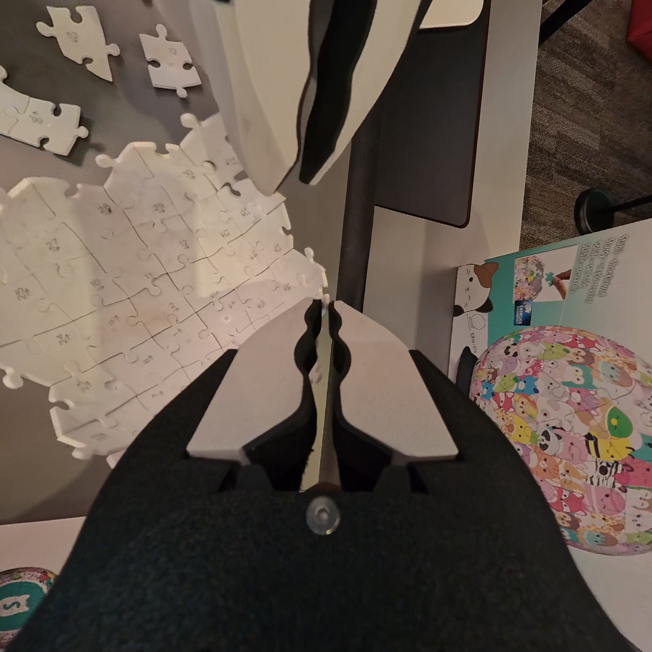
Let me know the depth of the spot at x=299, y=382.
Around 8.1 centimetres
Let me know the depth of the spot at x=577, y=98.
Around 126.5 centimetres
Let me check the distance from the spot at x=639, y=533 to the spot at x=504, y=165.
Around 27.9 centimetres
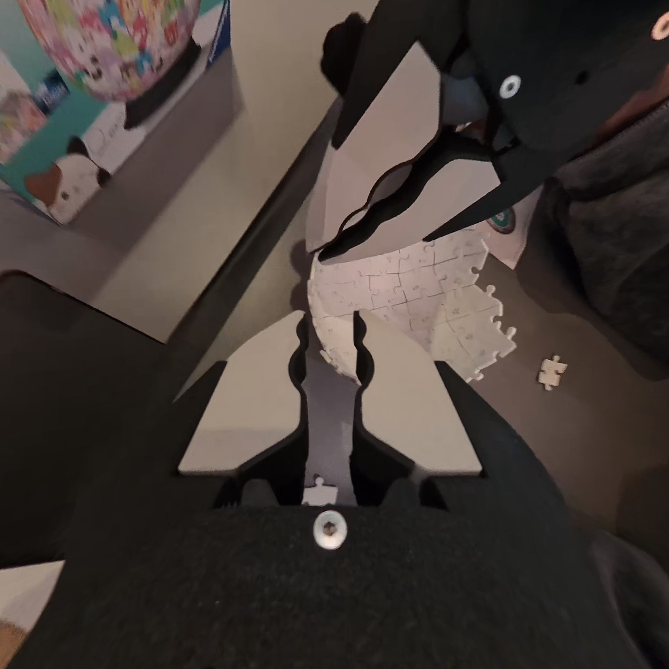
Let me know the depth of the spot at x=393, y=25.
Around 8.7 centimetres
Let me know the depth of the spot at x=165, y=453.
Around 6.5 centimetres
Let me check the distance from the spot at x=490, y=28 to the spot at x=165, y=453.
Around 15.0 centimetres
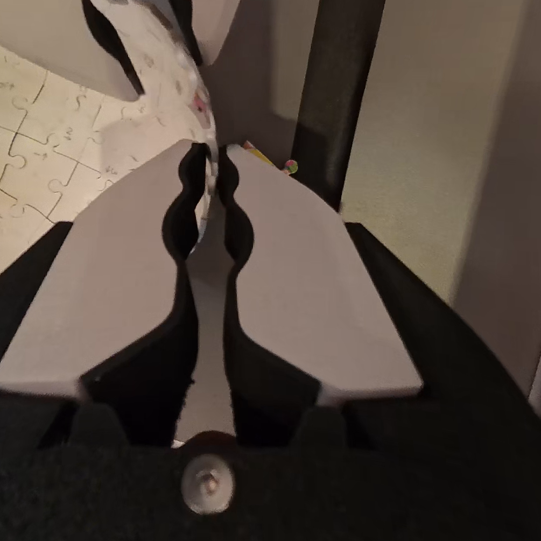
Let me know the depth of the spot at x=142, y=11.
Around 11.0 centimetres
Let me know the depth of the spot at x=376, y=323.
Around 7.9 centimetres
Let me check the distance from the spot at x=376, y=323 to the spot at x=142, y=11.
Around 10.4 centimetres
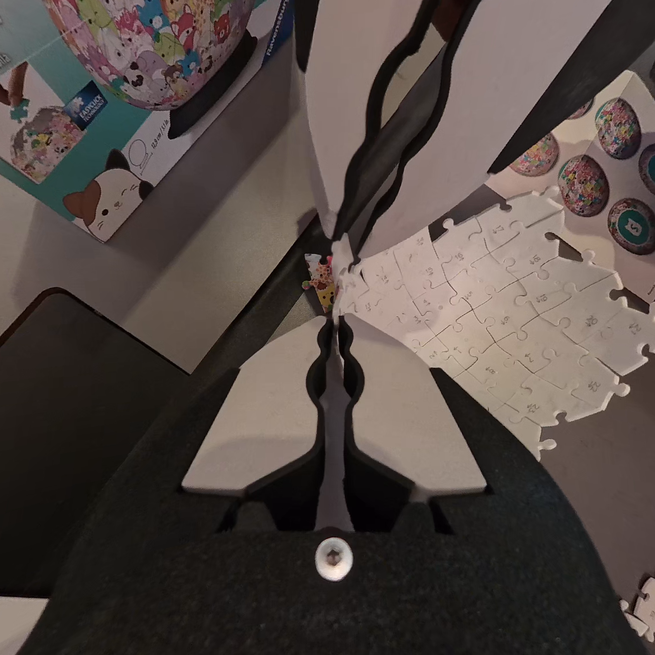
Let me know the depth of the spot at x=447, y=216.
Around 21.7 centimetres
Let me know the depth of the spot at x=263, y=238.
Around 20.3 centimetres
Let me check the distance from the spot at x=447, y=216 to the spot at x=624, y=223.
Around 14.1 centimetres
